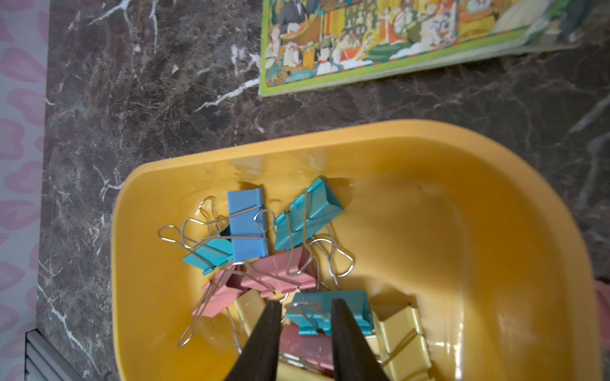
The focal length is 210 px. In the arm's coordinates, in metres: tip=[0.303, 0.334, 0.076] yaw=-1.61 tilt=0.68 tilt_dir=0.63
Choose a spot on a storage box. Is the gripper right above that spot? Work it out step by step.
Storage box: at (296, 142)
Spot straight below the gripper: (342, 274)
Error right in the image: about -0.001 m
Error up in the image: about 0.071 m
Image right, in the arm's axes = (cos(yaw), sin(yaw)) = (cos(-1.61), sin(-1.61)) = (-0.039, -0.999)
Image up, in the arm's axes = (-sin(yaw), cos(yaw)) = (0.999, -0.039)
Move = error right * image right + error up * image up = -0.001 * (-0.039, -0.999) + 0.071 * (0.999, -0.039) = (0.071, -0.002) m
Goal = tip + move = (0.303, 0.334) + (0.071, -0.002) = (0.374, 0.332) m
Distance to move = sqrt(0.071^2 + (-0.002)^2) = 0.071 m
Lined up (within 0.02 m)? 0.071 >= 0.02, so no
